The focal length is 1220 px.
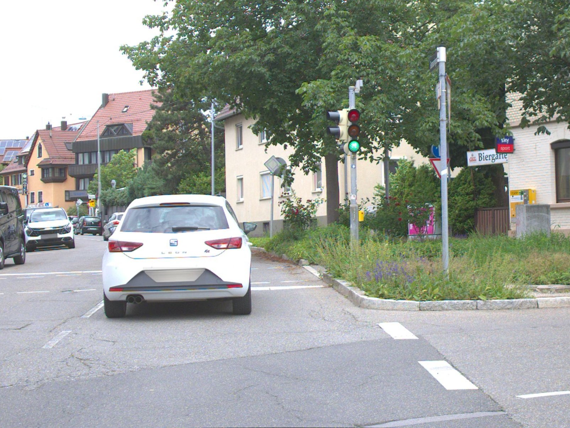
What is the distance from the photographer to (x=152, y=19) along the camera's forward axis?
3246 cm

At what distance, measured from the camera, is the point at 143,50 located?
31243 mm

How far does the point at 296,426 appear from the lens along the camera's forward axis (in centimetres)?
770

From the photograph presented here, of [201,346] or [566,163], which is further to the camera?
[566,163]

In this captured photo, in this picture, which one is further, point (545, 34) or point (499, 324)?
point (545, 34)

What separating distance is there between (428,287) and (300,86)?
50.7 feet

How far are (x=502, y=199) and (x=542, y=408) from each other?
110ft

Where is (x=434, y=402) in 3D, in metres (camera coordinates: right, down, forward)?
(1.03, 1.29, 8.43)

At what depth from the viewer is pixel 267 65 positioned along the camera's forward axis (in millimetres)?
27686

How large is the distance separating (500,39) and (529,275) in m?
4.36

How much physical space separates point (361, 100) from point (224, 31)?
671 centimetres

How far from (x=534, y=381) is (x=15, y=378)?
412 cm

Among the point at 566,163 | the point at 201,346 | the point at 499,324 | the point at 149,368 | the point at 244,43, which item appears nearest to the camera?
the point at 149,368

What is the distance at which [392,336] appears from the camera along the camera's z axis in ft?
40.1

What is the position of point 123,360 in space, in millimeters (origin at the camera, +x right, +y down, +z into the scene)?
(-1427, 1283, 10775)

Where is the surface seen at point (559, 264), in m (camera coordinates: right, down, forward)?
(3.96, 0.72, 17.59)

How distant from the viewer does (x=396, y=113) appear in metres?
27.6

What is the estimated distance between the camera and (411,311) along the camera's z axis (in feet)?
47.3

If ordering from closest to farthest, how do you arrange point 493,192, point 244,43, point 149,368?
point 149,368 → point 244,43 → point 493,192

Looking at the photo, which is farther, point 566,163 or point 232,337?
point 566,163

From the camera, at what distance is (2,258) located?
2729 cm

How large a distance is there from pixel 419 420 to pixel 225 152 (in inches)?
2663

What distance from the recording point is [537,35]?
68.2 ft
